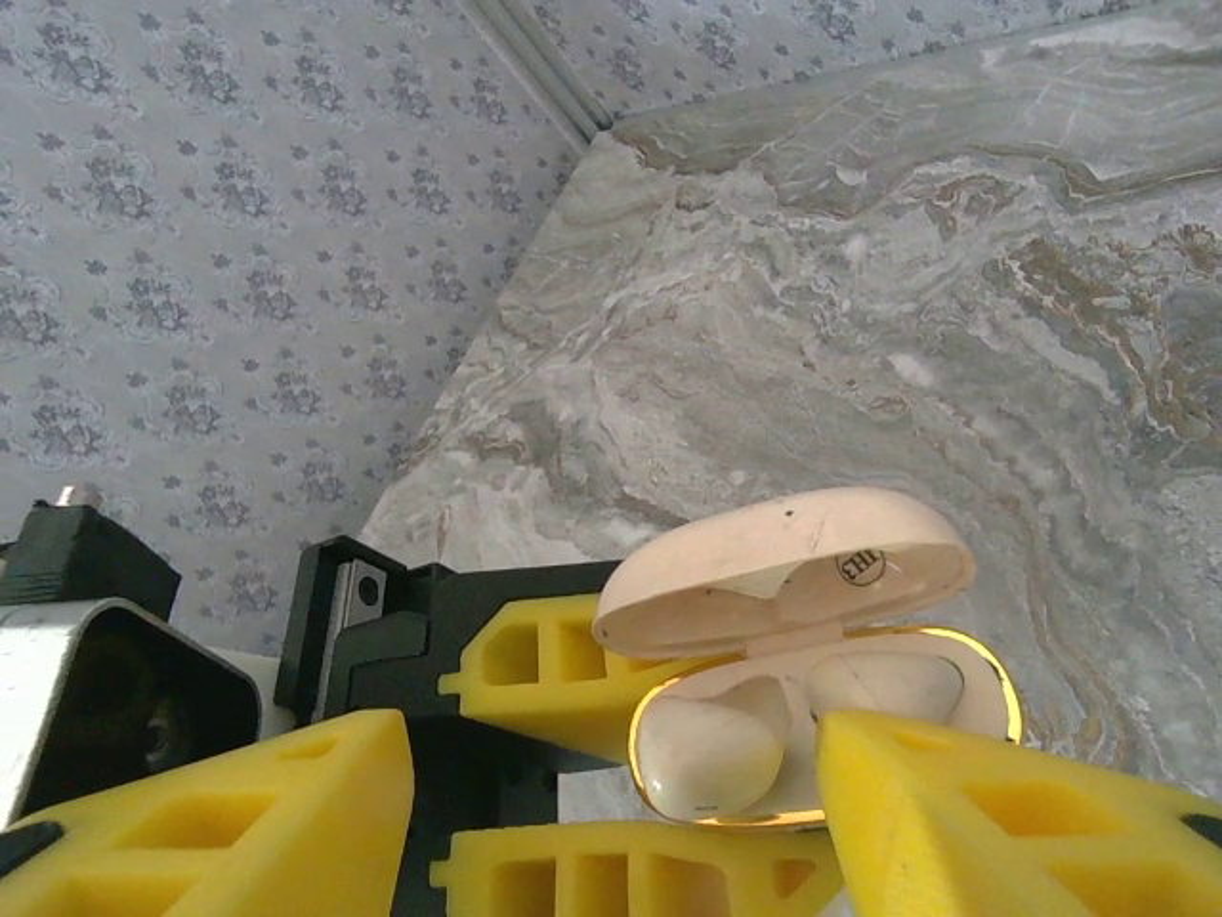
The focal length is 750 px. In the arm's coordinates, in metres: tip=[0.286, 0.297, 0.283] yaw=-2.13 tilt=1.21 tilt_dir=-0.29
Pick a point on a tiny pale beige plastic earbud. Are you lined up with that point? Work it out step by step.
Tiny pale beige plastic earbud: at (711, 753)
Where the gripper would land, going straight down: (676, 766)
Error right in the image ≈ 0.004 m
Error up in the image ≈ 0.000 m
Image right, in the arm's axes = (cos(yaw), sin(yaw)) = (cos(-2.13), sin(-2.13)) = (-0.531, -0.848)
Image up, in the arm's axes = (-sin(yaw), cos(yaw)) = (0.848, -0.531)
Move = error right * image right + error up * image up = 0.004 * (-0.531, -0.848) + 0.000 * (0.848, -0.531) = (-0.002, -0.003) m
New position = tip + move = (0.286, 0.297) + (-0.002, -0.003) = (0.284, 0.294) m
Distance to move = sqrt((-0.002)^2 + (-0.003)^2) = 0.004 m
Lined up (within 0.02 m)? 0.004 < 0.02, so yes
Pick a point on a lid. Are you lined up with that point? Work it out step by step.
Lid: at (812, 562)
Where the gripper would land, going straight down: (676, 766)
Error right in the image ≈ 0.026 m
Error up in the image ≈ 0.020 m
Image right, in the arm's axes = (cos(yaw), sin(yaw)) = (cos(-2.13), sin(-2.13)) = (-0.531, -0.848)
Image up, in the arm's axes = (-sin(yaw), cos(yaw)) = (0.848, -0.531)
Move = error right * image right + error up * image up = 0.026 * (-0.531, -0.848) + 0.020 * (0.848, -0.531) = (0.003, -0.033) m
New position = tip + move = (0.286, 0.297) + (0.003, -0.033) = (0.289, 0.264) m
Distance to move = sqrt(0.003^2 + (-0.033)^2) = 0.033 m
Lined up (within 0.02 m)? 0.033 >= 0.02, so no
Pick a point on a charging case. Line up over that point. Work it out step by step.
Charging case: at (774, 583)
Where the gripper would land, going straight down: (676, 766)
Error right in the image ≈ 0.022 m
Error up in the image ≈ 0.016 m
Image right, in the arm's axes = (cos(yaw), sin(yaw)) = (cos(-2.13), sin(-2.13)) = (-0.531, -0.848)
Image up, in the arm's axes = (-sin(yaw), cos(yaw)) = (0.848, -0.531)
Move = error right * image right + error up * image up = 0.022 * (-0.531, -0.848) + 0.016 * (0.848, -0.531) = (0.002, -0.027) m
New position = tip + move = (0.286, 0.297) + (0.002, -0.027) = (0.288, 0.270) m
Distance to move = sqrt(0.002^2 + (-0.027)^2) = 0.027 m
Lined up before the move (within 0.02 m)? 0.027 >= 0.02, so no
